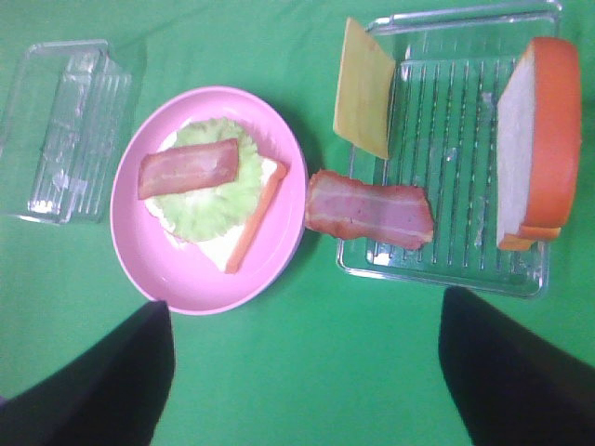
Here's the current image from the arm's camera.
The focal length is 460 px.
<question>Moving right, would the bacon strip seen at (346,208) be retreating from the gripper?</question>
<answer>Yes</answer>
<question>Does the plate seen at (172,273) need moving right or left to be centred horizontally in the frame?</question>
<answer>Right</answer>
